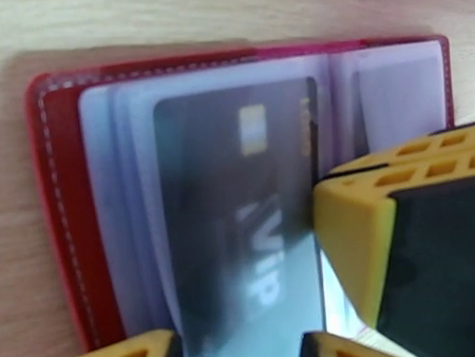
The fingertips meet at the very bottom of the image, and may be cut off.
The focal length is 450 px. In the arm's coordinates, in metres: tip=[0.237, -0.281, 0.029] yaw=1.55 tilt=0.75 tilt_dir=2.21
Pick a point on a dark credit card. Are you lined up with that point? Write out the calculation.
Dark credit card: at (236, 149)
Spot straight below the gripper: (214, 329)
Offset right in the image ≈ 0.005 m
Offset up in the image ≈ 0.043 m
Image right, in the arm's axes = (cos(yaw), sin(yaw)) = (cos(1.55), sin(1.55)) = (0.021, 1.000)
Image up, in the arm's axes = (-sin(yaw), cos(yaw)) = (-1.000, 0.021)
Move = offset right · image right + offset up · image up = 0.005 · (0.021, 1.000) + 0.043 · (-1.000, 0.021) = (-0.043, 0.006) m
New position = tip + move = (0.237, -0.281) + (-0.043, 0.006) = (0.194, -0.275) m
Distance to move = √((-0.043)² + 0.006²) = 0.043 m
Lined up (within 0.02 m)? 0.043 ≥ 0.02, so no
